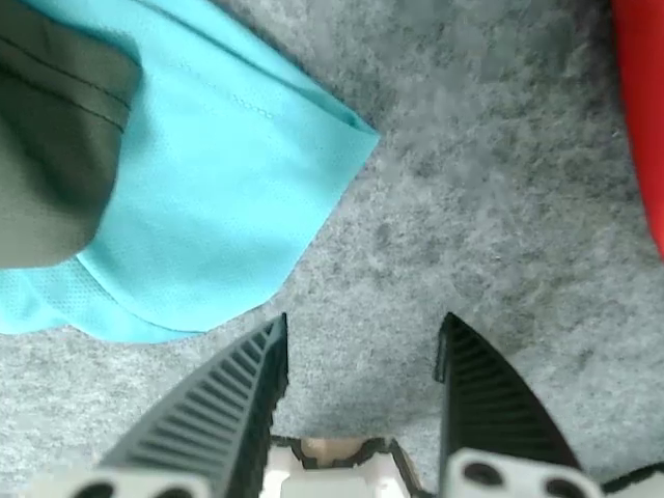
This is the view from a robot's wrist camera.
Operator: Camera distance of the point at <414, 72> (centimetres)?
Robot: 13.9 centimetres.
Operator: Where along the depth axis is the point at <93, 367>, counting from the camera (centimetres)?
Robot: 20.5 centimetres.
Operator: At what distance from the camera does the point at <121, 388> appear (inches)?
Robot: 8.4 inches.
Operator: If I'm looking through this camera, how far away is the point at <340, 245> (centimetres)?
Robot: 17.2 centimetres.
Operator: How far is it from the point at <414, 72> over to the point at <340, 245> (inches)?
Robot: 2.5 inches.
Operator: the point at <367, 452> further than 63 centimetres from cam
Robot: No.
